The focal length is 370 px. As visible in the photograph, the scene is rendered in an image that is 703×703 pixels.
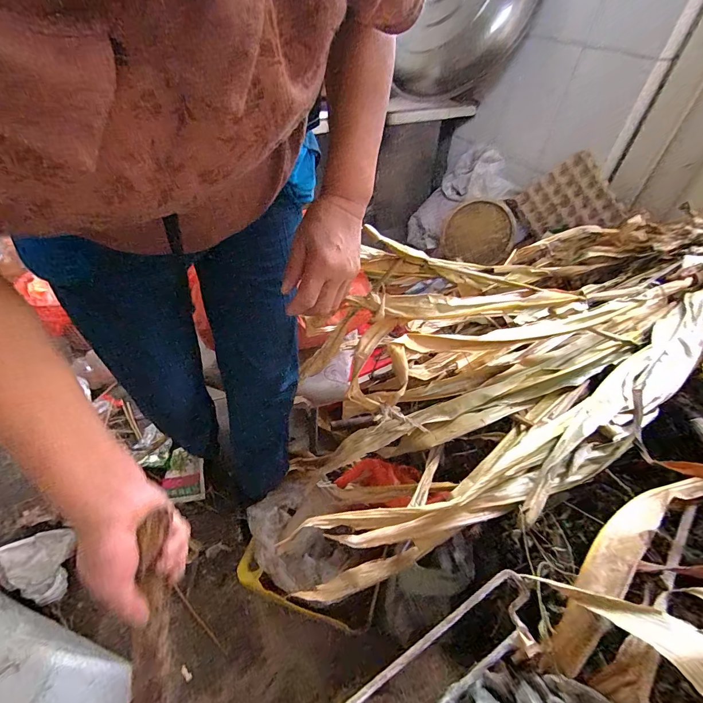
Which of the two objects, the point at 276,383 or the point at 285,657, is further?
the point at 285,657

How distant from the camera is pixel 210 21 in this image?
15.8 cm

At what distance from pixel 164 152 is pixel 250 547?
761 millimetres

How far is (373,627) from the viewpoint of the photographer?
2.226 feet

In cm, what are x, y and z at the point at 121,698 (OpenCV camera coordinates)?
(-35.2, 53.0, 56.0)

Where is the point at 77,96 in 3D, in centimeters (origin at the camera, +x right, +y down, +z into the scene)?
(-11.4, -10.7, 15.3)

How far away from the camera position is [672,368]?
0.608m

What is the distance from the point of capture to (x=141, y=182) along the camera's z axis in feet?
0.757

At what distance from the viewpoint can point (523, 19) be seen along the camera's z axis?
1.298 metres

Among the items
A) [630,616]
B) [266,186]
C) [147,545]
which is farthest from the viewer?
[266,186]

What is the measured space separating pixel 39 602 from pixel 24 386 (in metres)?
0.721

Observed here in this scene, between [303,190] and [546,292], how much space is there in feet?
1.448

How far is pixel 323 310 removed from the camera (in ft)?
1.334

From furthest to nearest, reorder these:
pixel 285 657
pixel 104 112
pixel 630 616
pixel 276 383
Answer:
pixel 285 657, pixel 276 383, pixel 630 616, pixel 104 112

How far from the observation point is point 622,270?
1.058 metres

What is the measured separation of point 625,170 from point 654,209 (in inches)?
8.68

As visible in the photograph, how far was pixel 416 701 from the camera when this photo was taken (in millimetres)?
479

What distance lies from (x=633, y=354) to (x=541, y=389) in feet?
0.647

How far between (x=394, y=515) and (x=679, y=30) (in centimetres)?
160.5

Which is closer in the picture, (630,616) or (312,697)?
(630,616)

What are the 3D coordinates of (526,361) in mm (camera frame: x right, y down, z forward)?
(332, 19, 694)

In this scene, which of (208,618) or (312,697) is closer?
(312,697)

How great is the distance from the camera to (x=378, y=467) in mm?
759
